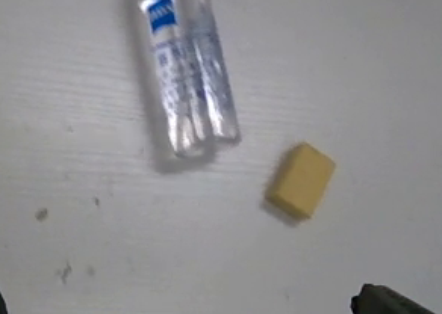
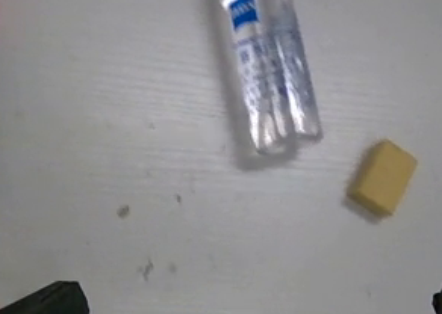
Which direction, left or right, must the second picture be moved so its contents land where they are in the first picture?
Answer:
left
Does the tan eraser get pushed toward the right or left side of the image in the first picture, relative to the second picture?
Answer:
left
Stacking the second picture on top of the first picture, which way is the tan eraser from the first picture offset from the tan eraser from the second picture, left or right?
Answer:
left
